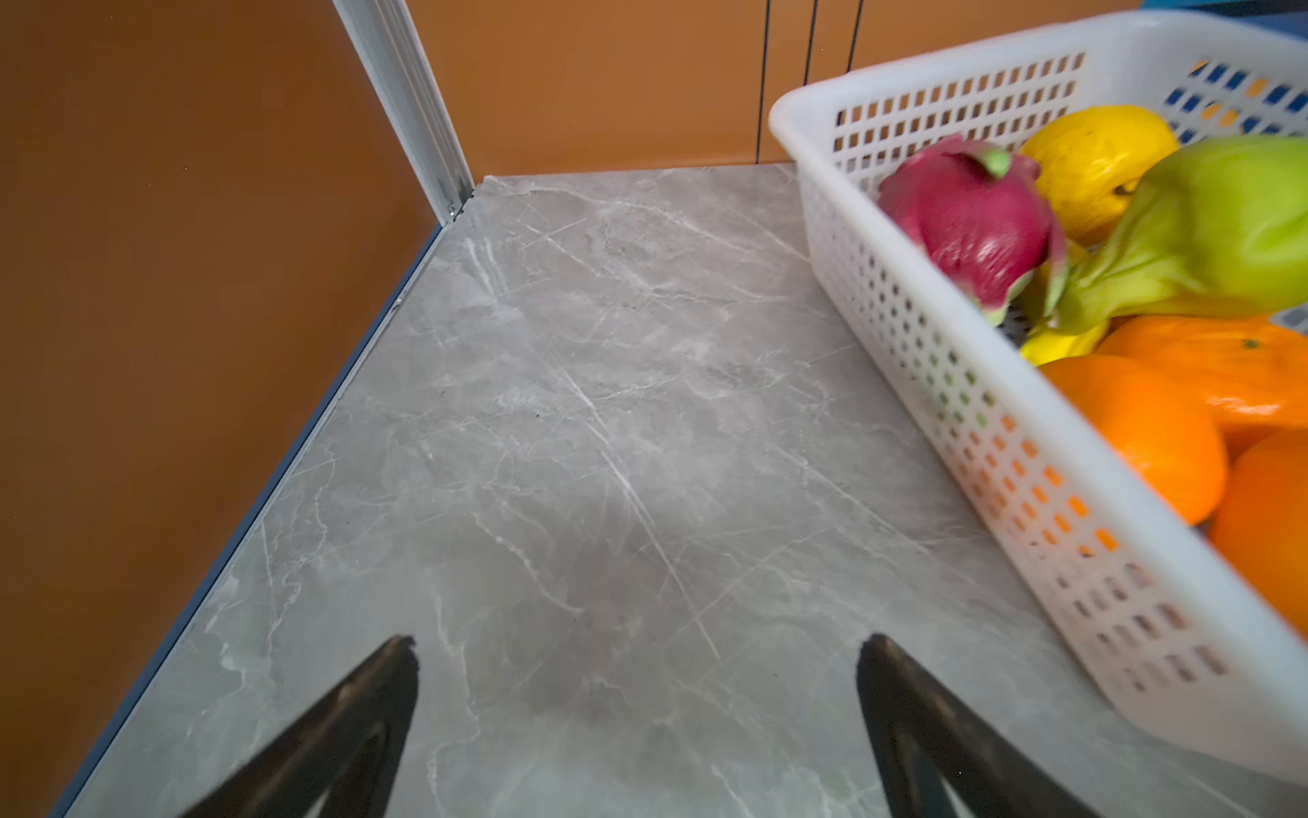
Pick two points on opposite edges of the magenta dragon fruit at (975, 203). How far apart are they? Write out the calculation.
True span ≈ 8.6 cm
Endpoints: (923, 149), (1037, 267)
Span in the image = √((1037 − 923)² + (267 − 149)²) = 164 px
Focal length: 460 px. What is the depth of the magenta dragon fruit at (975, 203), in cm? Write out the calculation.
Distance from the camera = focal length × true span ÷ span in the image = 460 × 8.6 ÷ 164 = 24.1 cm
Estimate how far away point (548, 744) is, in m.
0.19
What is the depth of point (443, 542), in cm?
25.0
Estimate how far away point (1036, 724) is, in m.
0.17
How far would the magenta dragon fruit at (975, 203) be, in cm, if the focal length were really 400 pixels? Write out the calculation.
Distance from the camera = focal length × true span ÷ span in the image = 400 × 8.6 ÷ 164 = 21.0 cm
